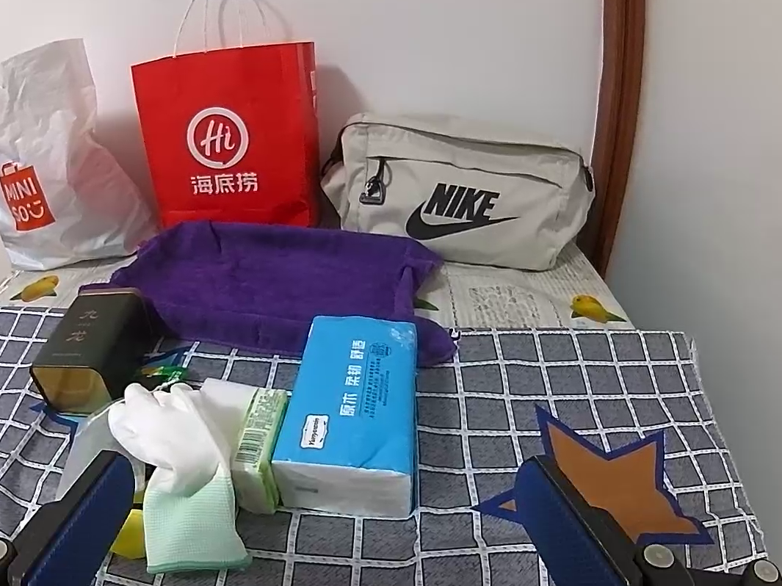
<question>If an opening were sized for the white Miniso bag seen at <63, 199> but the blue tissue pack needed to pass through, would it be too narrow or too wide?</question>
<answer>Too wide.</answer>
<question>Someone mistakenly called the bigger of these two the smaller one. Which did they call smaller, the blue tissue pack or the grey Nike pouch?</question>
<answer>The grey Nike pouch.</answer>
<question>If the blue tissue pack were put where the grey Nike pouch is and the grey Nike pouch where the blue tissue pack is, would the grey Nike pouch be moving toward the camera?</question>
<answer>Yes.</answer>
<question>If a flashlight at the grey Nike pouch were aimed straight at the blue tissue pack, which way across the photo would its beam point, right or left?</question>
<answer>Left.</answer>
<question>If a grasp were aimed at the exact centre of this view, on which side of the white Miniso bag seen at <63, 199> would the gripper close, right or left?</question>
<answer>Right.</answer>
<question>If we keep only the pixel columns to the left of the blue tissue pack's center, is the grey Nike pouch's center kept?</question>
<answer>No.</answer>
